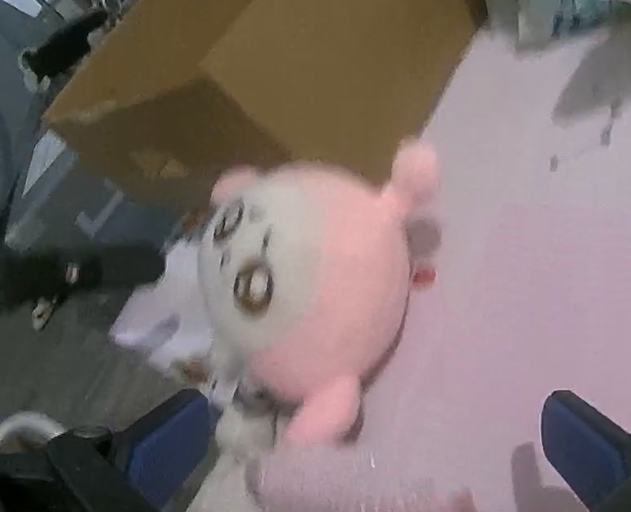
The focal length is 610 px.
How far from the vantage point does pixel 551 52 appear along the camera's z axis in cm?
29.9

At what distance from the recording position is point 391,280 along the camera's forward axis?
23.8cm

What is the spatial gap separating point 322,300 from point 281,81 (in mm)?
108

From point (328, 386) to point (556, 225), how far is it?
0.114 metres

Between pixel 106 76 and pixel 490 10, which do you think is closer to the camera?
pixel 490 10

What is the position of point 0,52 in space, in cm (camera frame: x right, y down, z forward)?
(-144.6, -91.6, 240.5)

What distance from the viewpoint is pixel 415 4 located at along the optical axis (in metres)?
0.315

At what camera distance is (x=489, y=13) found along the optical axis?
0.357 m

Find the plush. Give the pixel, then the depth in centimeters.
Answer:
[313,282], 22.3 centimeters

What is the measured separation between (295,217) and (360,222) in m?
0.025

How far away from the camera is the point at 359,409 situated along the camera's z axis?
0.253 meters

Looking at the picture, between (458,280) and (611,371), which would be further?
(458,280)

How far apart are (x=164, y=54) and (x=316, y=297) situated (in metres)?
0.383

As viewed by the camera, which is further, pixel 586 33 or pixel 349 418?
pixel 586 33

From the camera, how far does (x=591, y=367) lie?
0.197 meters

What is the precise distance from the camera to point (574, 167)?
0.816 ft

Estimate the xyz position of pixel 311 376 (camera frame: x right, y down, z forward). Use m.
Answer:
(-0.002, 0.046, 0.231)

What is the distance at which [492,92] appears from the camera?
1.027 ft
